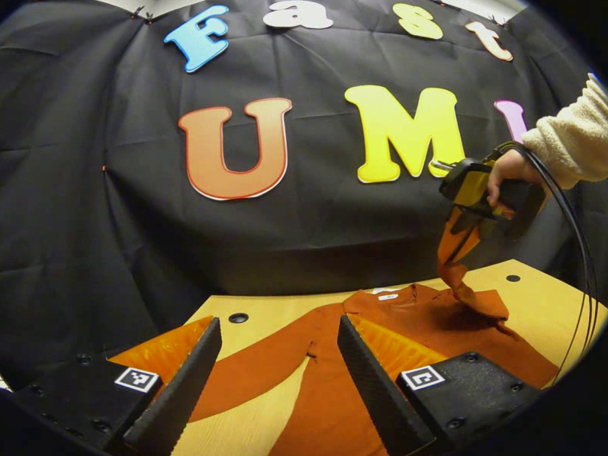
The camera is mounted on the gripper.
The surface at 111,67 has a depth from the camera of 49.2 cm.
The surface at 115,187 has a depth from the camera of 59.4 cm.
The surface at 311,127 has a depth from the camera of 59.9 cm.
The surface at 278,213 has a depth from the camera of 62.0 cm.
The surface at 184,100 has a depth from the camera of 61.0 cm.
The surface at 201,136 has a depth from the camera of 61.0 cm.
